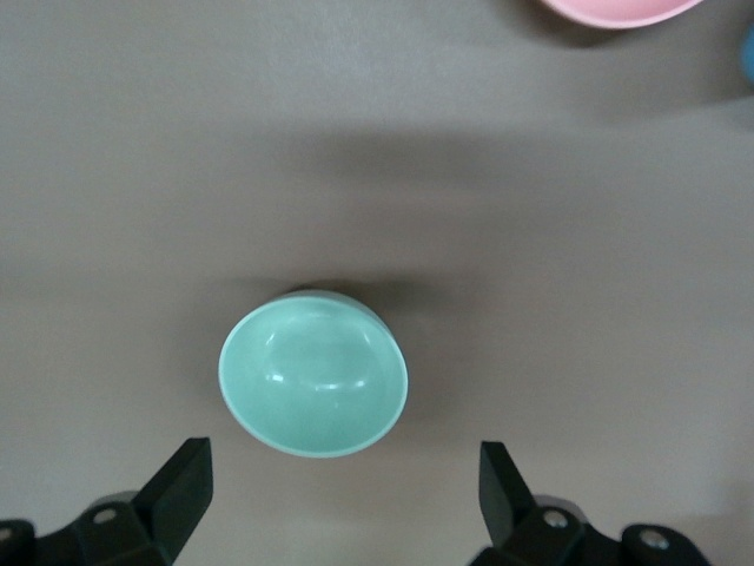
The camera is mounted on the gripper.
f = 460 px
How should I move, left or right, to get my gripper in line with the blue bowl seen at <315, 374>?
left
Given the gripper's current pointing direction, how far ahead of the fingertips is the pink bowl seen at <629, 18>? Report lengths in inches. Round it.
4 inches
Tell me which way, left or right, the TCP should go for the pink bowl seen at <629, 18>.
right
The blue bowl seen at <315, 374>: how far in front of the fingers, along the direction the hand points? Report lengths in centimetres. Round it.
21 centimetres
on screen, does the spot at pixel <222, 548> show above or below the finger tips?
below
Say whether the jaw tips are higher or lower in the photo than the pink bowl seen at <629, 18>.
lower
